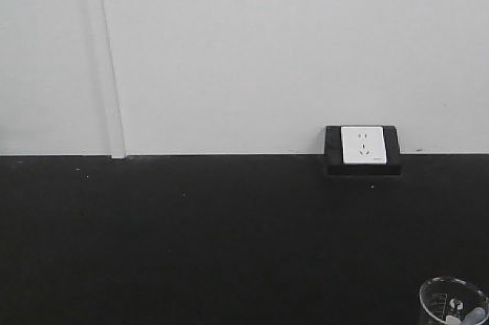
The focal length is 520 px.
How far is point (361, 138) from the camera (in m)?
1.04
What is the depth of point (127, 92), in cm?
104.1
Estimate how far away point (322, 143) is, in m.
1.10
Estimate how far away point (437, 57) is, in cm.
101.9
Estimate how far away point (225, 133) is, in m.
1.09
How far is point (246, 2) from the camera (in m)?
0.97
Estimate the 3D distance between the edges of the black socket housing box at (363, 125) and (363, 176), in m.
0.11
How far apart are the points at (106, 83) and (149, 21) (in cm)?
15.6
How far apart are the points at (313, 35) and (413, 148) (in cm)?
32.4
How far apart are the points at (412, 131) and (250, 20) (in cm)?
40.4
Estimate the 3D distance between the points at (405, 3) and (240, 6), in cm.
31.0
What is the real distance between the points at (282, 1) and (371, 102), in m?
0.27
